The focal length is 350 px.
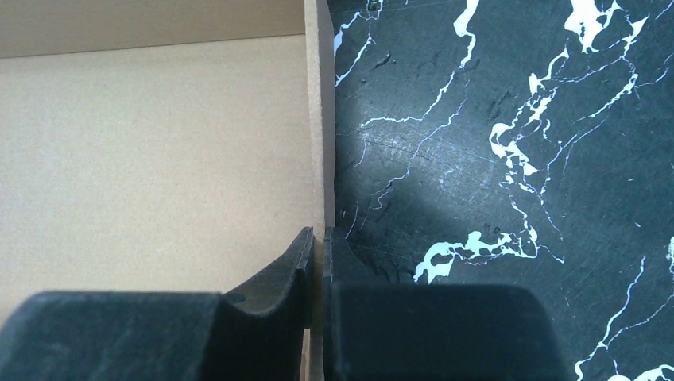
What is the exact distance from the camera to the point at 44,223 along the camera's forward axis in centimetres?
21.6

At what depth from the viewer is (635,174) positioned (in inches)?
6.52

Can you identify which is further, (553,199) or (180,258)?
(180,258)

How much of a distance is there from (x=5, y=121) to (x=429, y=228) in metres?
0.272

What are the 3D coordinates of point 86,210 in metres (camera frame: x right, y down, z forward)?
(-0.156, 0.010, 0.212)

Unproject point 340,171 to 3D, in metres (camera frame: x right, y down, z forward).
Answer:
(0.002, -0.012, 0.192)

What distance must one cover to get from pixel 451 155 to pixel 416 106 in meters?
0.032

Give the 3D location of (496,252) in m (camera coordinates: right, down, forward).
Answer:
(0.083, 0.031, 0.179)

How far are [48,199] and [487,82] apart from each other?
0.270m

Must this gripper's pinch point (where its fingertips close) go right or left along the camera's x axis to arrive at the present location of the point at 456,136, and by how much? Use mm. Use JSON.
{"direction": "right", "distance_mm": 70}

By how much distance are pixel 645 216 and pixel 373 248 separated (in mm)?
134

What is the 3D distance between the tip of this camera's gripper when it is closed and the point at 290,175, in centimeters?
5.4

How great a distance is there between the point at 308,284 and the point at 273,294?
0.143 ft

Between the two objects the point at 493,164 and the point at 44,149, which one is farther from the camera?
the point at 44,149

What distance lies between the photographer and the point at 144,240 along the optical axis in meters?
0.206

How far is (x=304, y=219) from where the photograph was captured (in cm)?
19.2

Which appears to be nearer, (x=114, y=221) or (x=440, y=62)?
(x=440, y=62)

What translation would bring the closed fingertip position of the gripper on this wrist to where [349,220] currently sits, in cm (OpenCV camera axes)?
(1.4, -0.3, 4.3)

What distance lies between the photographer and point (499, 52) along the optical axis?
0.174 metres

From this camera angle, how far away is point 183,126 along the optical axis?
20.1 centimetres

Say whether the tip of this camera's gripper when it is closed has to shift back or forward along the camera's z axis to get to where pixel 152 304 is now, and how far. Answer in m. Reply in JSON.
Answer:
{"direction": "back", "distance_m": 0.116}

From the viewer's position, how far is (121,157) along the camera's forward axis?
8.16 inches

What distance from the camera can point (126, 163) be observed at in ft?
0.678

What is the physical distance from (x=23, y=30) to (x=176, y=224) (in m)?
0.131

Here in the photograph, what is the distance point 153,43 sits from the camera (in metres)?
0.197
